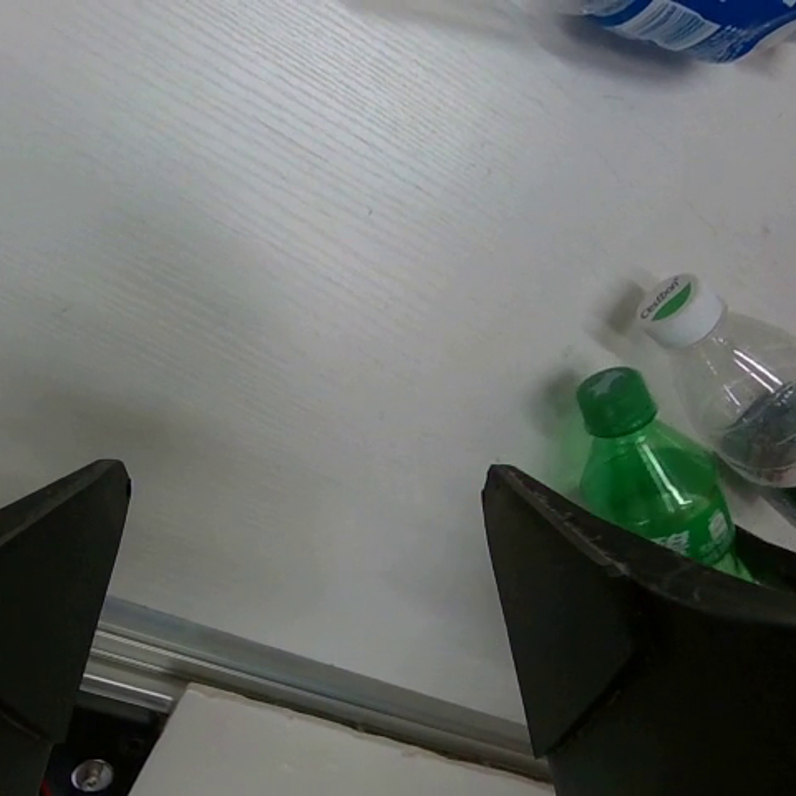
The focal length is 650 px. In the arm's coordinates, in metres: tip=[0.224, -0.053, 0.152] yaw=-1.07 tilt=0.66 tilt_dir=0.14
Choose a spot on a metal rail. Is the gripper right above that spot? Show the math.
Metal rail: at (305, 672)
Where the gripper would land: (229, 357)
Offset right in the image ≈ 0.033 m
Offset up in the image ≈ -0.172 m
Image right, in the arm's axes = (cos(yaw), sin(yaw)) = (cos(-1.07), sin(-1.07)) = (0.480, -0.877)
Image up, in the arm's axes = (-sin(yaw), cos(yaw)) = (0.877, 0.480)
Move = offset right · image right + offset up · image up = 0.033 · (0.480, -0.877) + (-0.172) · (0.877, 0.480) = (-0.135, -0.112) m
New position = tip + move = (0.224, -0.053) + (-0.135, -0.112) = (0.089, -0.165) m
Distance to move = √((-0.135)² + (-0.112)²) = 0.175 m
Lined up (within 0.02 m)? 0.175 ≥ 0.02, so no
